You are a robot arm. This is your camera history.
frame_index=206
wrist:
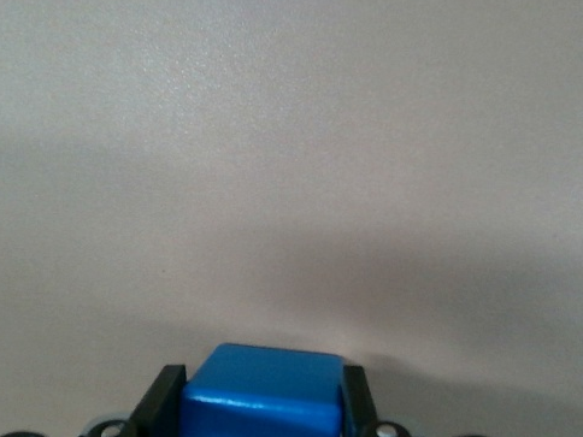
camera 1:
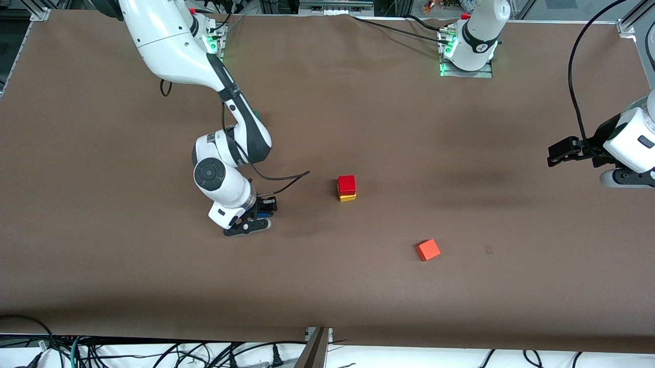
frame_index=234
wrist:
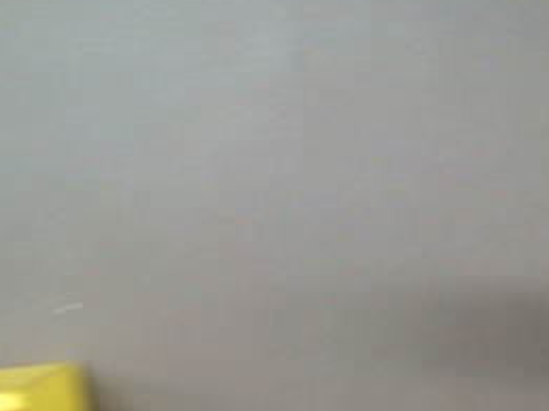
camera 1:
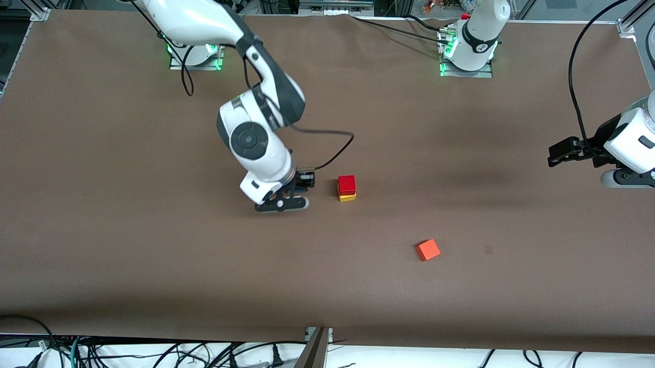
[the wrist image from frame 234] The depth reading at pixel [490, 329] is 0.297 metres.
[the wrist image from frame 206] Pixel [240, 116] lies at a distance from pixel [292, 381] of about 0.099 metres.
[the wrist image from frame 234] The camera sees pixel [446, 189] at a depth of 0.299 metres.
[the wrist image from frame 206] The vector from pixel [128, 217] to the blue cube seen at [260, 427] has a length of 0.100 metres.
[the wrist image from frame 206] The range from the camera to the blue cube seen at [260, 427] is 0.132 metres.
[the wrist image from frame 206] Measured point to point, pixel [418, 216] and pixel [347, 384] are 0.069 metres apart.
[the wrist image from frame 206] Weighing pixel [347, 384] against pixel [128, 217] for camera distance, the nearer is pixel [347, 384].
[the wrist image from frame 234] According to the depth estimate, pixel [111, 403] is 0.331 metres from the camera.
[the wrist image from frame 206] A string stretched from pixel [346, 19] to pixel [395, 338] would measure 0.122 metres.
